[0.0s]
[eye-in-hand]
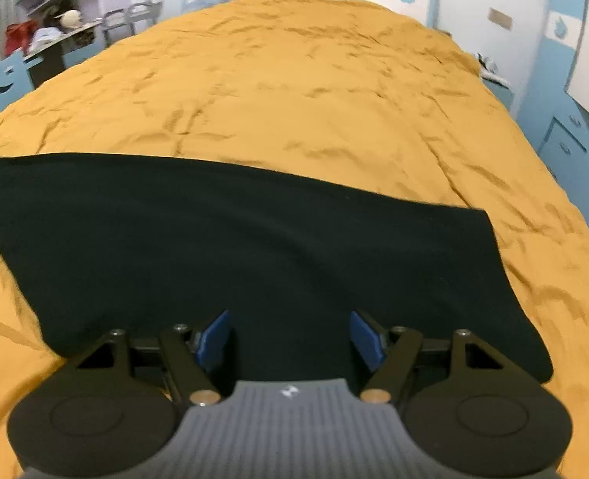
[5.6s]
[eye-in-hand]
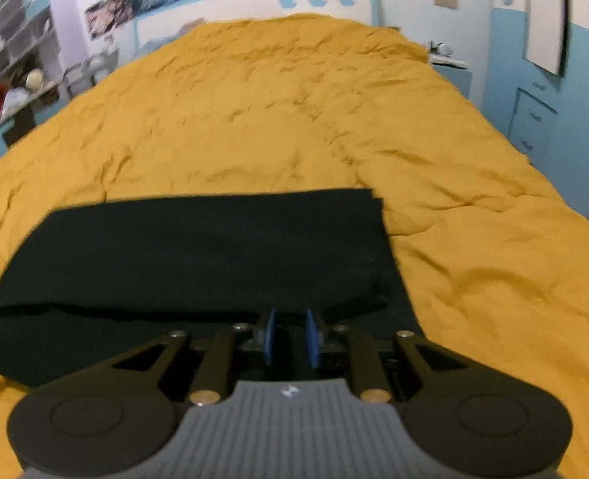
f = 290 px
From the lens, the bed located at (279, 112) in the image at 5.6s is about 17.2 inches away.
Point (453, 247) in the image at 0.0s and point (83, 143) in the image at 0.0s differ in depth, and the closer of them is point (453, 247) in the image at 0.0s.
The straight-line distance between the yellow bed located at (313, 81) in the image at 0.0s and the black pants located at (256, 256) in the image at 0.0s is 18.1 inches.
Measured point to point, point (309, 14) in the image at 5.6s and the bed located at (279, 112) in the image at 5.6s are 43.9 inches apart.
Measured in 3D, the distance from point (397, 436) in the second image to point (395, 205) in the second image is 8.8 inches.
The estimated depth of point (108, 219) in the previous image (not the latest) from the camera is 6.8 inches.
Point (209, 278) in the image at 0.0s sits 5.9 inches from the camera.
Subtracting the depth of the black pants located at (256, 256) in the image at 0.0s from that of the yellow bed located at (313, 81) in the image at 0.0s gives 13.1 inches.
